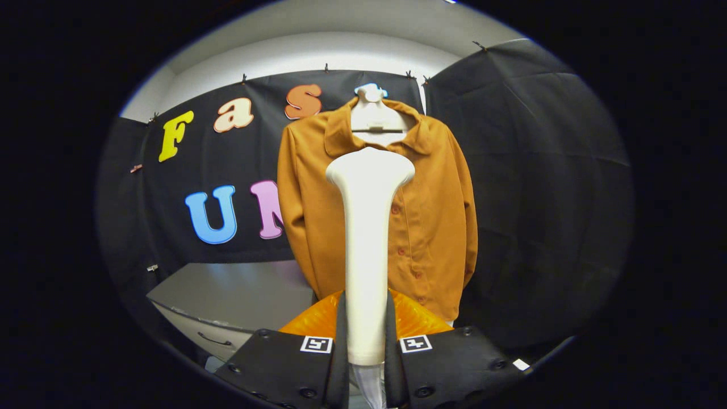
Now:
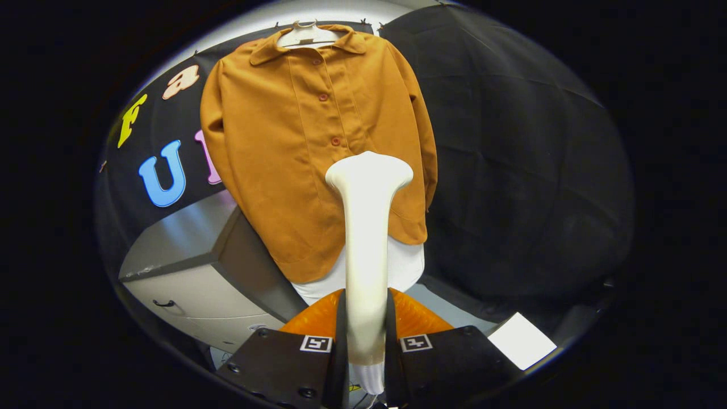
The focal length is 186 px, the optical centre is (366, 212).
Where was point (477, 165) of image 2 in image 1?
[510, 247]
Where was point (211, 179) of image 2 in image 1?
[263, 234]
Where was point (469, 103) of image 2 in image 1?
[510, 187]
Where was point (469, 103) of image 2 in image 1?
[510, 186]
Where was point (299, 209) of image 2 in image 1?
hidden
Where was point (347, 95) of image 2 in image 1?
[415, 208]
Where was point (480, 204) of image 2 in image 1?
[509, 281]
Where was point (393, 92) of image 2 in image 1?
[451, 202]
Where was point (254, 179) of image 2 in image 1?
[331, 276]
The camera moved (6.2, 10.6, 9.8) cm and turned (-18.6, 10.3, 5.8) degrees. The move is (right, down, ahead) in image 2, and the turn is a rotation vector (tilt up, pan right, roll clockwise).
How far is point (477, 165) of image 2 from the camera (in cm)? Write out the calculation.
In image 1: (510, 247)
Lens distortion: too large to triangulate
Estimated depth ≈ 60.9 cm
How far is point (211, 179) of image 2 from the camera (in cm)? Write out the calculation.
In image 1: (263, 234)
Lens distortion: too large to triangulate
Estimated depth ≈ 62.1 cm
